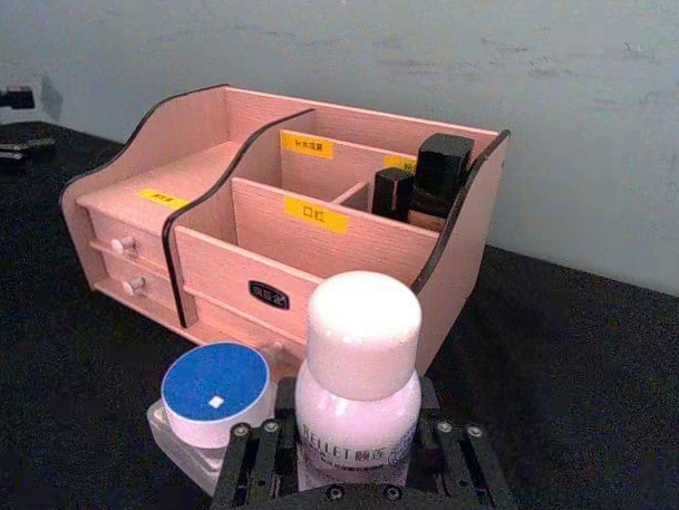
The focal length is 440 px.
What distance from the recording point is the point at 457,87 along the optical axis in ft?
1.349

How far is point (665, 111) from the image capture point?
0.343m

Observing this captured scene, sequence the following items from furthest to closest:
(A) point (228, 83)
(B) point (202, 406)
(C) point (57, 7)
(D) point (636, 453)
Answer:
(C) point (57, 7), (A) point (228, 83), (D) point (636, 453), (B) point (202, 406)

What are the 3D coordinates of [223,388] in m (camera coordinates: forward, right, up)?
(0.216, -0.057, -0.066)

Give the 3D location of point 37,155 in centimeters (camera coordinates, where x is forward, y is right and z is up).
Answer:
(34.2, -24.0, 7.9)

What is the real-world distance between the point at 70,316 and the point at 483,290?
0.340 m

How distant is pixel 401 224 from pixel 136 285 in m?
0.214

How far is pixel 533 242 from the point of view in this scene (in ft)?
1.449

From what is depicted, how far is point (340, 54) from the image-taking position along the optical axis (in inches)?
17.82

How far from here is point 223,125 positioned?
0.442 m

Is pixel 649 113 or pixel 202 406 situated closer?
pixel 202 406

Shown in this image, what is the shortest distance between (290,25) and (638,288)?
0.427 metres

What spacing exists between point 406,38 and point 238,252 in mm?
282

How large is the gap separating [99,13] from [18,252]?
14.78 inches

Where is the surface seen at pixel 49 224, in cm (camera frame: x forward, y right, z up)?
(46.5, -31.2, 3.3)

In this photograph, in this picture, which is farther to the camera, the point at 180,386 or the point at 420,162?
the point at 420,162

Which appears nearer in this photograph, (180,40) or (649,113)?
(649,113)

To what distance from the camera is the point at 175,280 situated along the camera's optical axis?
0.300 m

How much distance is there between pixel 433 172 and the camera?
256 mm

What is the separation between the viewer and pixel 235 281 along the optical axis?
0.900ft

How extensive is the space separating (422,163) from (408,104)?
21.0cm

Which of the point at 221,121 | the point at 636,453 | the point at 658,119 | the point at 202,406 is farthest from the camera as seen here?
the point at 221,121

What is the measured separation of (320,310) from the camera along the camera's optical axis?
0.390ft
